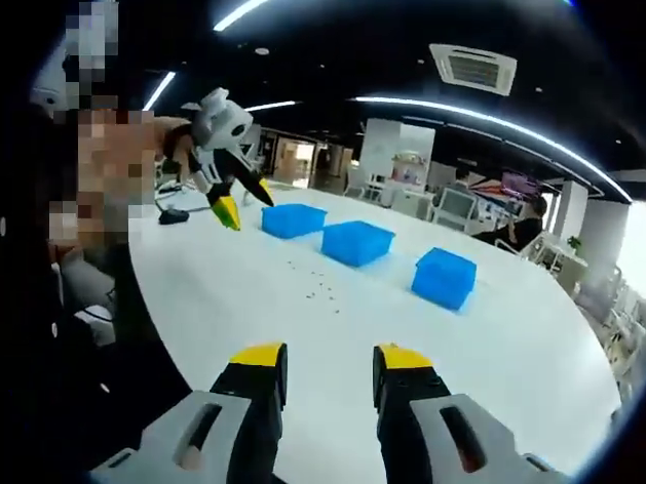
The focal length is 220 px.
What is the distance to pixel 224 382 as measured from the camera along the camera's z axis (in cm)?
6.3

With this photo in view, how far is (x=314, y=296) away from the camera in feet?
1.082

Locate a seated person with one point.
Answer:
(525, 231)

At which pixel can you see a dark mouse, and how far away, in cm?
[174,215], 51.1 cm

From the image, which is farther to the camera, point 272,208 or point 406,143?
point 406,143

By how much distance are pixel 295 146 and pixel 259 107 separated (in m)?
1.425

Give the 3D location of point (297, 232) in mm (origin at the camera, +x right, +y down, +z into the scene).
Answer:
(-66, -25, 558)

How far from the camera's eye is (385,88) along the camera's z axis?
113.55 inches

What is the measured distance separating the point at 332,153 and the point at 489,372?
4.629 metres

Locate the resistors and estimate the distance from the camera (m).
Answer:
(320, 284), 0.368 m

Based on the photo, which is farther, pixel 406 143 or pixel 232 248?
pixel 406 143

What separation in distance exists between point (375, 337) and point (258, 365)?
0.219m

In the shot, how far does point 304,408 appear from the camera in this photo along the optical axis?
155mm

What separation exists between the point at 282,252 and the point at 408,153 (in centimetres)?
408.2

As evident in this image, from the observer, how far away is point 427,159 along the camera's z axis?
3.554 metres

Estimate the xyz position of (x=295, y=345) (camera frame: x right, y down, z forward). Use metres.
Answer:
(-0.033, 0.121, 0.232)

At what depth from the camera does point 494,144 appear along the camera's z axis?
10.701 ft

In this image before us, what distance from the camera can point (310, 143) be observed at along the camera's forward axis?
4278mm

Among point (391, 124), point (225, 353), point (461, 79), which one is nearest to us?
point (225, 353)

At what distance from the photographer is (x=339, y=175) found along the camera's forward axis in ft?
14.364
